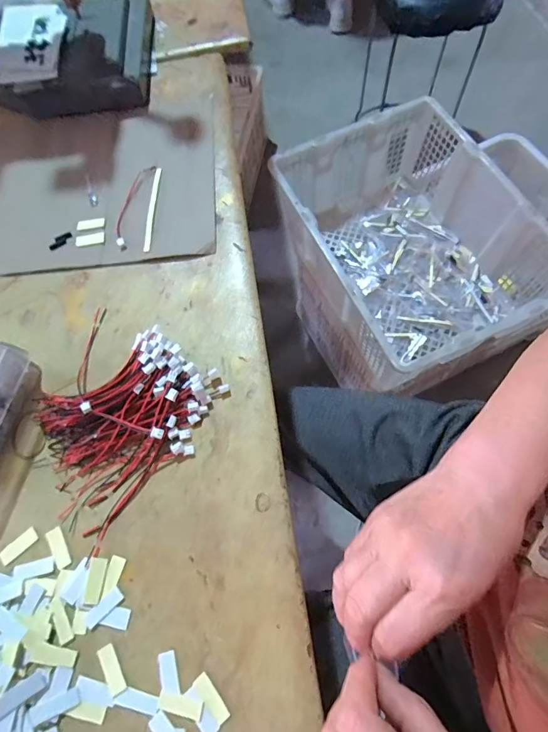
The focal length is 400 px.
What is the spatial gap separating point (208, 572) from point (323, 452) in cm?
27.4

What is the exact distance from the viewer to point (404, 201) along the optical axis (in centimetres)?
88.1

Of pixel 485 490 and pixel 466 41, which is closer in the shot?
pixel 485 490

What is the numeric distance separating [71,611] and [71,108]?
488mm

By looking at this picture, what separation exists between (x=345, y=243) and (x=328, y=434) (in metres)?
0.49

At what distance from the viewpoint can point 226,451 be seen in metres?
0.30

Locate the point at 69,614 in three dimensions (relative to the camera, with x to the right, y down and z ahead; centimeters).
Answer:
(-13.8, 16.8, 27.1)

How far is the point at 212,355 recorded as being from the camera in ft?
1.10

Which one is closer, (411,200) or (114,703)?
(114,703)

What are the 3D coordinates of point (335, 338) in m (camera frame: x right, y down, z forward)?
(0.142, -0.063, 0.933)

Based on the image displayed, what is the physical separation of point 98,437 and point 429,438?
1.140 feet

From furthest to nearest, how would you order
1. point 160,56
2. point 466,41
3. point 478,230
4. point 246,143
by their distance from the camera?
point 466,41 > point 246,143 > point 478,230 > point 160,56

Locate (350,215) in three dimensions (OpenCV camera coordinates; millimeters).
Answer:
(171, -337, 899)

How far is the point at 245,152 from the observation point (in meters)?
1.15

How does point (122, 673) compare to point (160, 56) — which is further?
point (160, 56)

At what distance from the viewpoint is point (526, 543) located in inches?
10.87

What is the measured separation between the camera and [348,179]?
0.89m

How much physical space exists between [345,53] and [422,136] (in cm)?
105.6

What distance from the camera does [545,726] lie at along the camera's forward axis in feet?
0.77

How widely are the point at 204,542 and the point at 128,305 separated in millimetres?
210

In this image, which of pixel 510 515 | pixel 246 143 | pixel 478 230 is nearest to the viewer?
pixel 510 515

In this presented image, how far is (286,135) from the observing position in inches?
62.45

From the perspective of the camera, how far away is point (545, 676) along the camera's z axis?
24.1 centimetres
